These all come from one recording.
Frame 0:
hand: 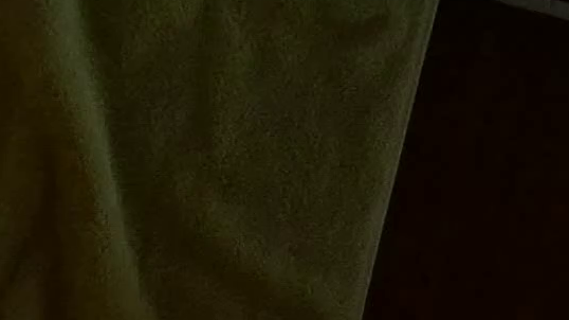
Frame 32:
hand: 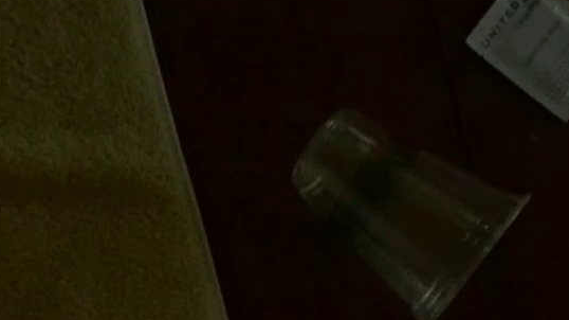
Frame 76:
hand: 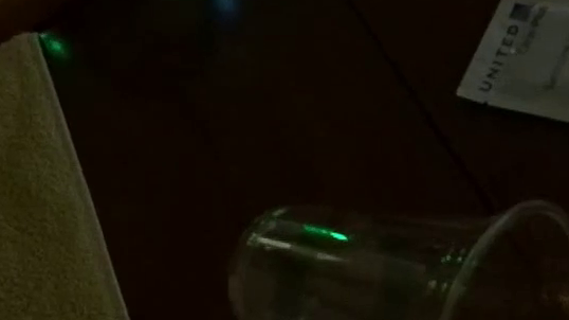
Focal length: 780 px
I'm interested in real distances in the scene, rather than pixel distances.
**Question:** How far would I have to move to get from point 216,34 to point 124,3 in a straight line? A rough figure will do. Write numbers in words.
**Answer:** seventy-eight millimetres

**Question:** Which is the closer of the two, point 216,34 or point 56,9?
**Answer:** point 216,34

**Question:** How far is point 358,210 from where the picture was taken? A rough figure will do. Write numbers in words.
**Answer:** three hundred thirty-seven millimetres

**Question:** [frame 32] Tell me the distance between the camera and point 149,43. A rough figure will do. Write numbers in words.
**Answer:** four hundred sixty-seven millimetres

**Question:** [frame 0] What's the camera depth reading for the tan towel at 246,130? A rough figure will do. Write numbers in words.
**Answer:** five hundred thirty-five millimetres

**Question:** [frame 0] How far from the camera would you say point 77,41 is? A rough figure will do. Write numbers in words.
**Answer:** five hundred twenty-two millimetres

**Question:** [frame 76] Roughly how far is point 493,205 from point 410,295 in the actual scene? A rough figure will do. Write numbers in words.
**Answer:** one hundred seven millimetres

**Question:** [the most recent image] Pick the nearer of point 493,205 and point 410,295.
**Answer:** point 410,295

